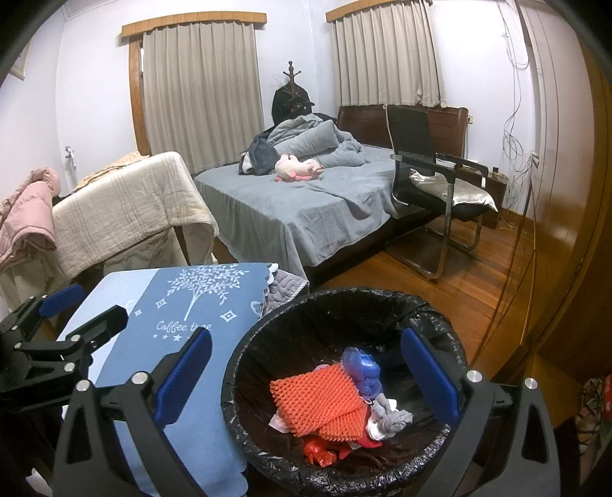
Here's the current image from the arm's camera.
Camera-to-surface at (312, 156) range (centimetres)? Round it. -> 167
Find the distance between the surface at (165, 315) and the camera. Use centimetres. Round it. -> 42
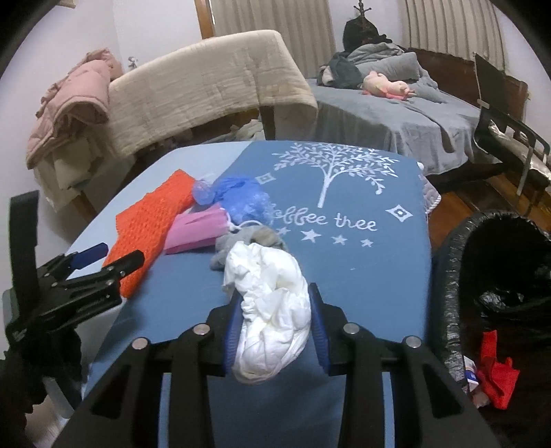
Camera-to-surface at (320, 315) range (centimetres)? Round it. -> 9
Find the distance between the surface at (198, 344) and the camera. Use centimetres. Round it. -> 7
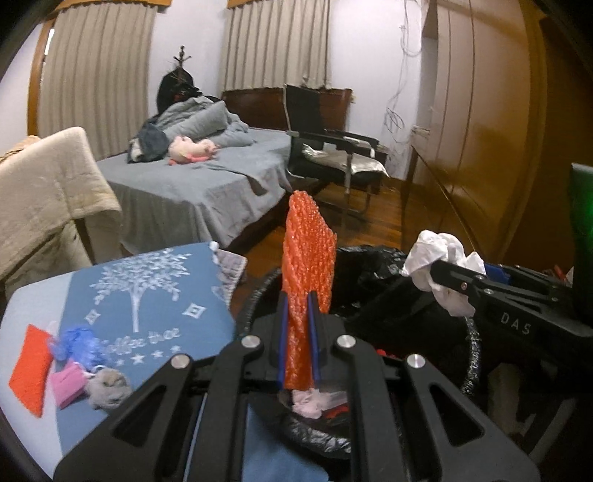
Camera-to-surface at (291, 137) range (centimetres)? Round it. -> 123
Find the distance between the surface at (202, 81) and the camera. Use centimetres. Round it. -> 253
